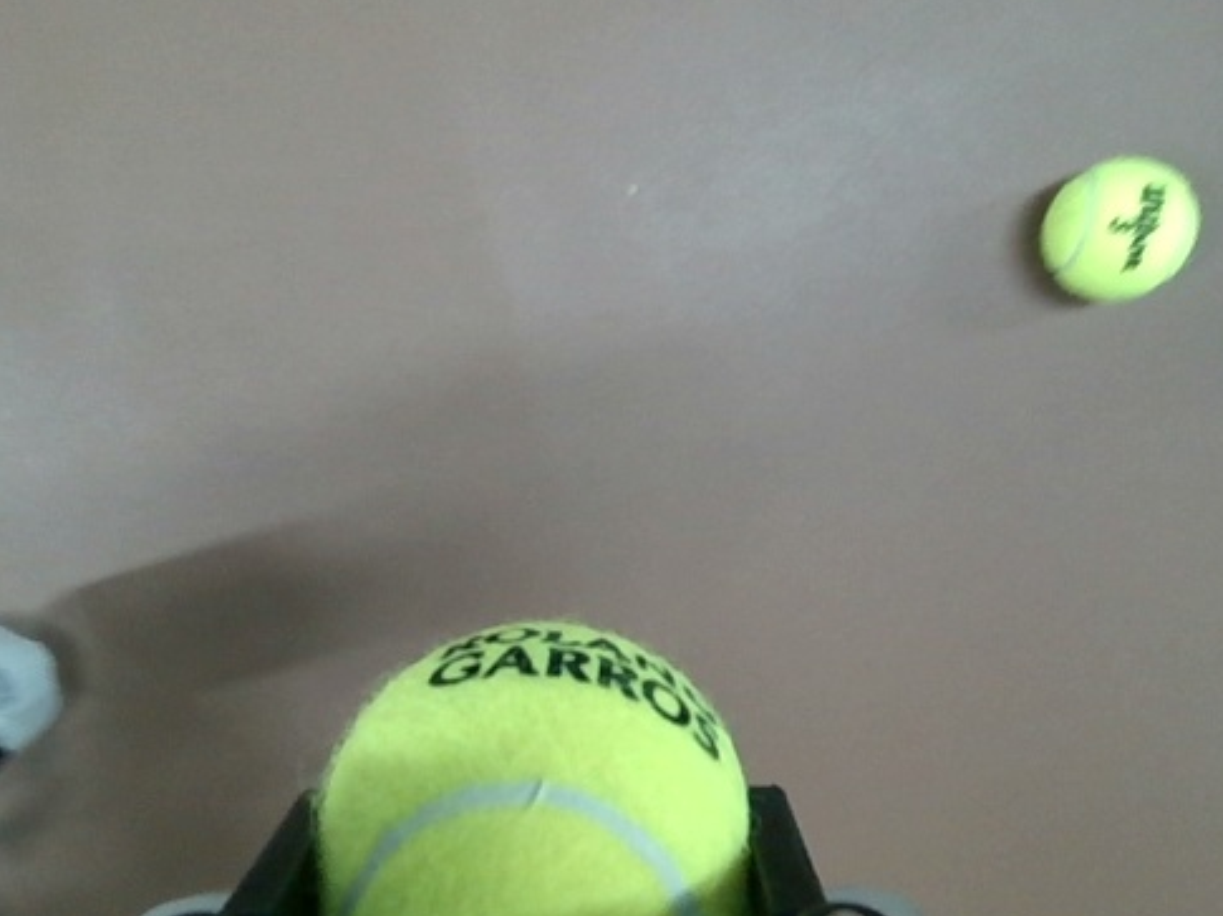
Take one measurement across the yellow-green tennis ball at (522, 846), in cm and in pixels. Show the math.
True size: about 5.7 cm
Opposite edges: (318, 846), (745, 846)
Apparent size = 745 - 318 = 427 px
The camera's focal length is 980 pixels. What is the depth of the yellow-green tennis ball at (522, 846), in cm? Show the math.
Depth = focal length * true size / apparent size = 980 * 5.7 / 427 = 13.1 cm
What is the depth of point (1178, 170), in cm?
51.0
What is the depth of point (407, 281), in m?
0.52
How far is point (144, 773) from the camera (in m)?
0.57
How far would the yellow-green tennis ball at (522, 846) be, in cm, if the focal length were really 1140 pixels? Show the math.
Depth = focal length * true size / apparent size = 1140 * 5.7 / 427 = 15.2 cm
